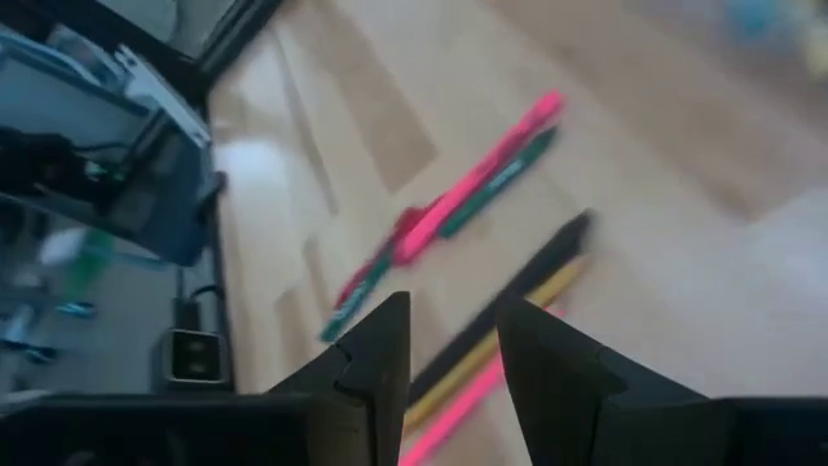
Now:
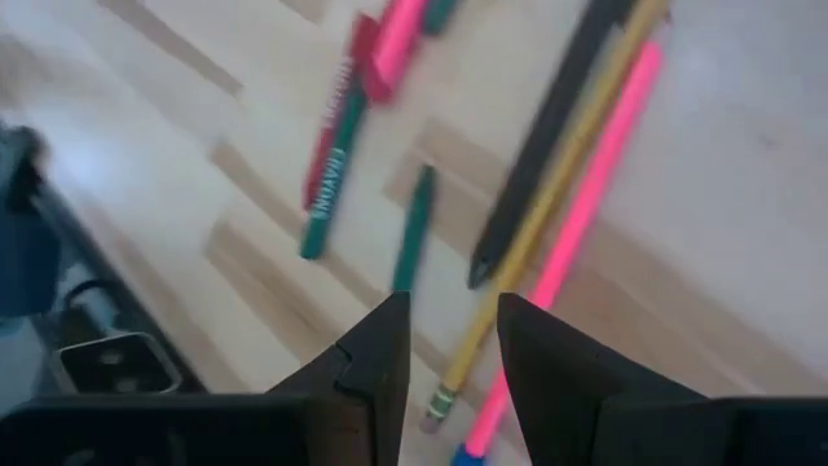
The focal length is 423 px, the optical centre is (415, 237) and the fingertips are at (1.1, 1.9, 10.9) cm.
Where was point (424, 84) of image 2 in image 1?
[429, 264]
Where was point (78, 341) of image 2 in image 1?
[186, 326]
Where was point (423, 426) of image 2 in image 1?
out of view
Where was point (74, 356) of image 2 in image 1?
[179, 338]
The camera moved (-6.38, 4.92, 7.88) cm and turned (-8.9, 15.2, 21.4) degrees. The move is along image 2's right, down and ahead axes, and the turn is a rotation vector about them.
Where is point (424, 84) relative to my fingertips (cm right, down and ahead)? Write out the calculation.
Same point in image 1: (429, 264)
Lens distortion: small
With the camera's turn undone = (429, 264) rotated by (8.9, -15.2, -21.4) degrees = (314, 213)
Parallax in y = 213 − 84 = 129 px
Pixels from centre = 213 − 237 = -24 px
Depth = (focal length × move down − pixels from centre × move ahead) ÷ parallax = (423 × 4.92 − (-24) × 7.88) ÷ 129 = (2081.16 − (-189.12)) ÷ 129 = 2270.28 ÷ 129 = 17.6 cm
Right of the camera = (x − centre x) × depth ÷ focal length = (424 − 415) × 17.6 ÷ 423 = 0.4 cm
Down from the camera = (y − centre y) × depth ÷ focal length = (84 − 237) × 17.6 ÷ 423 = -6.4 cm
From the fingertips = (right, down, depth) − fingertips = (0.4, -6.4, 17.6) − (1.1, 1.9, 10.9) = (-0.7, -8.3, 6.7) cm
Would closing now pinch that exact spot? no
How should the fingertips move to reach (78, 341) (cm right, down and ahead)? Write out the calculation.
Same point in image 1: (186, 326)
Lens distortion: too large to triangulate
Depth ≈ 21.1 cm
Right of the camera ≈ -17.1 cm
Down from the camera ≈ 5.2 cm
From the fingertips = (right, down, depth) − fingertips = (-17.1, 5.2, 21.1) − (1.1, 1.9, 10.9) = (-18.2, 3.3, 10.2) cm
Would closing now pinch that exact spot? no
